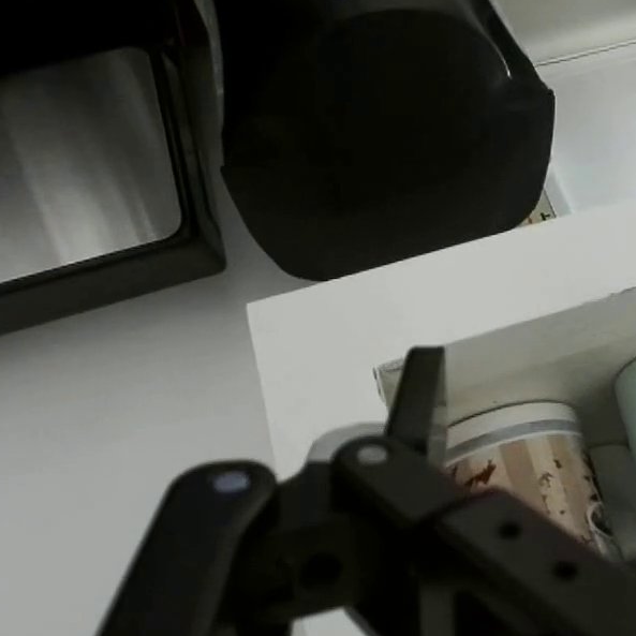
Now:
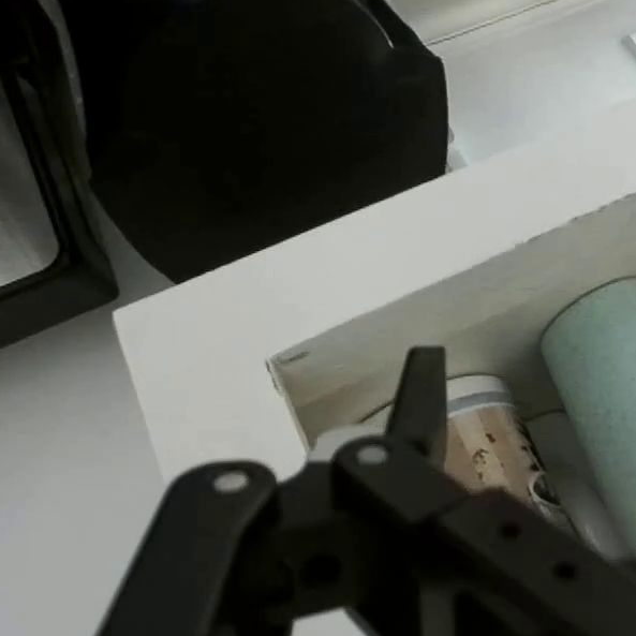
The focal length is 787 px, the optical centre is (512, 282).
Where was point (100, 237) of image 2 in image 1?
[216, 214]
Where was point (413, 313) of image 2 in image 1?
[506, 343]
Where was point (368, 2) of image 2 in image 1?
[489, 27]
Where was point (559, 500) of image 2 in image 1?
[612, 530]
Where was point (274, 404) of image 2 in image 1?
[375, 409]
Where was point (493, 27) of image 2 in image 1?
[602, 54]
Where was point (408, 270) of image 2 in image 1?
[507, 304]
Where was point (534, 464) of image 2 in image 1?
[594, 495]
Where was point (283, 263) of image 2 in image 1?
[398, 281]
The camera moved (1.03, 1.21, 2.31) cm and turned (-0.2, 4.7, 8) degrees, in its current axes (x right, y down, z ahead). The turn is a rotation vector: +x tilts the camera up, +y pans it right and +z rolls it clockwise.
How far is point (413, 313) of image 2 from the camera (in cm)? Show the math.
In image 1: (506, 343)
Lens distortion: small
Corrected for the turn = (506, 343) rotated by (0.2, -4.7, -8) degrees = (450, 345)
Disparity in x = 450 - 413 = 37 px
Pixels from centre = 450 - 512 = -62 px
Depth = (focal length * move right - pixels from centre * move ahead) / disparity = (787 * 1.03 - (-62) * 2.31) / 37 = (810.61 - (-143.22)) / 37 = 953.83 / 37 = 25.8 cm
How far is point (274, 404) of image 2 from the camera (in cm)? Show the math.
In image 1: (375, 409)
Lens distortion: small
Corrected for the turn = (375, 409) rotated by (0.2, -4.7, -8) degrees = (327, 431)
Disparity in x = 327 - 274 = 53 px
Pixels from centre = 327 - 512 = -185 px
Depth = (focal length * move right - pixels from centre * move ahead) / disparity = (787 * 1.03 - (-185) * 2.31) / 53 = (810.61 - (-427.35)) / 53 = 1237.96 / 53 = 23.4 cm
